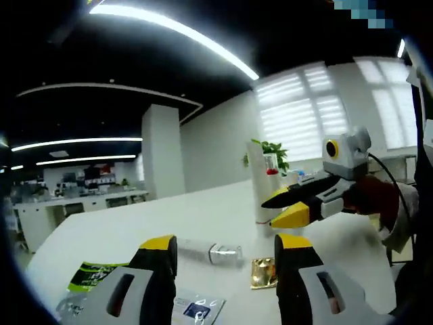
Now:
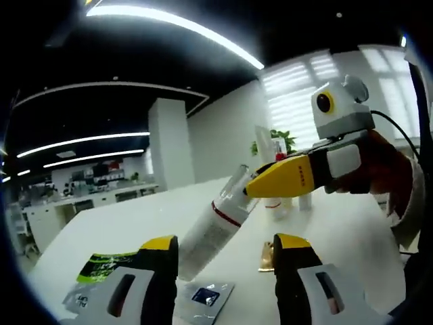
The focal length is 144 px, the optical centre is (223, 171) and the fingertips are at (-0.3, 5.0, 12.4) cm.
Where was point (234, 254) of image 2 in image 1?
[224, 270]
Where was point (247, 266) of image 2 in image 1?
[237, 283]
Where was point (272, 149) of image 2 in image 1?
[264, 165]
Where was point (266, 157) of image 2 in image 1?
[258, 173]
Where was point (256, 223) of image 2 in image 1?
[246, 237]
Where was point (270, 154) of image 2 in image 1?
[261, 170]
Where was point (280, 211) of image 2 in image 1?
[270, 227]
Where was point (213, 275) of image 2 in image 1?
[203, 292]
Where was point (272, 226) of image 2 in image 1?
[263, 241]
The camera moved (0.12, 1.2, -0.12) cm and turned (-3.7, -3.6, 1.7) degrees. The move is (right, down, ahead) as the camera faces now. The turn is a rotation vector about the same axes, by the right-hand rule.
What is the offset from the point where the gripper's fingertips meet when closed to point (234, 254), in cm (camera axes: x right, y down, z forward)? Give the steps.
Match in image 1: (224, 270)
Lens distortion: too large to triangulate
Depth by eye ≈ 17.8 cm
Right of the camera ≈ 1.6 cm
Down from the camera ≈ 11.6 cm
Offset = (right, down, depth) - fingertips = (1.6, 11.6, 17.8) - (-0.3, 5.0, 12.4) = (1.9, 6.6, 5.4) cm
Between the fingers? no
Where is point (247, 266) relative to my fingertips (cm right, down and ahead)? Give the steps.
Match in image 1: (237, 283)
Lens distortion: too large to triangulate
Depth by eye ≈ 14.6 cm
Right of the camera ≈ 2.9 cm
Down from the camera ≈ 11.6 cm
Offset = (right, down, depth) - fingertips = (2.9, 11.6, 14.6) - (-0.3, 5.0, 12.4) = (3.2, 6.6, 2.2) cm
Between the fingers? no
